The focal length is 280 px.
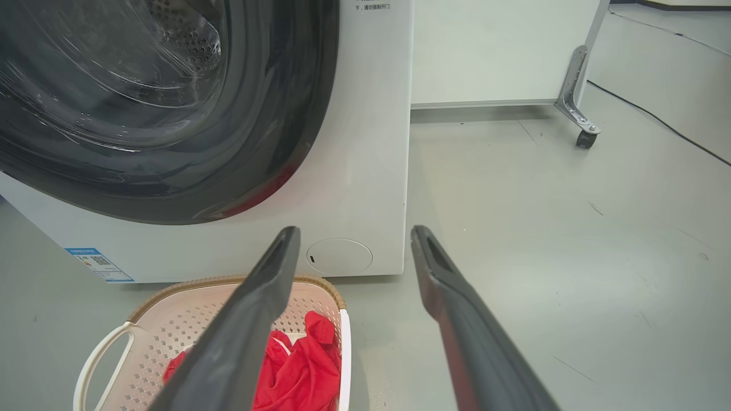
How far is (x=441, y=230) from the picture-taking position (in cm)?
62.1

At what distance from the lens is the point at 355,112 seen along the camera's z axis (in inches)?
12.63

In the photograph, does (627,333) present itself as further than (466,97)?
No

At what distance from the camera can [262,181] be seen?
1.115ft

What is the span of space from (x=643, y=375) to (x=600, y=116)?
933 millimetres

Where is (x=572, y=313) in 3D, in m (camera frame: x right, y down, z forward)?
(0.340, 0.142, 0.459)

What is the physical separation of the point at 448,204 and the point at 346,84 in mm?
456

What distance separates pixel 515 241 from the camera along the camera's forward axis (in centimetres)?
58.3

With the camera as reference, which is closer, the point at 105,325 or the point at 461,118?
the point at 105,325

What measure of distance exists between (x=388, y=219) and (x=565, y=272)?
35.8 centimetres

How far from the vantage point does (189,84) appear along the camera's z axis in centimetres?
32.8

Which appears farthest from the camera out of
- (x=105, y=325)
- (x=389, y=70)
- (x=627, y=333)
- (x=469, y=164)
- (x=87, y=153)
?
(x=469, y=164)

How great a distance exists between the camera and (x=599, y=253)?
0.541 metres

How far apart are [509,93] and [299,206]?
843 millimetres

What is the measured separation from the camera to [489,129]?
94.2 centimetres

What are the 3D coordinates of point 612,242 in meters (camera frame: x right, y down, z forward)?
(0.496, 0.030, 0.557)

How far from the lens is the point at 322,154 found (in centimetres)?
35.5

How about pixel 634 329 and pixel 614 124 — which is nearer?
pixel 634 329

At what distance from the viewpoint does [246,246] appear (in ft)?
1.534

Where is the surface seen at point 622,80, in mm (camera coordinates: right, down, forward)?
(1079, -620, 1140)

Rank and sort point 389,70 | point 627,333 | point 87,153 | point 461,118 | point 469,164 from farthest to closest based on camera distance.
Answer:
point 461,118 → point 469,164 → point 627,333 → point 87,153 → point 389,70

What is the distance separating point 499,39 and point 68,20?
93.1 cm

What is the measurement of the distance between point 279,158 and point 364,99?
11.6 centimetres
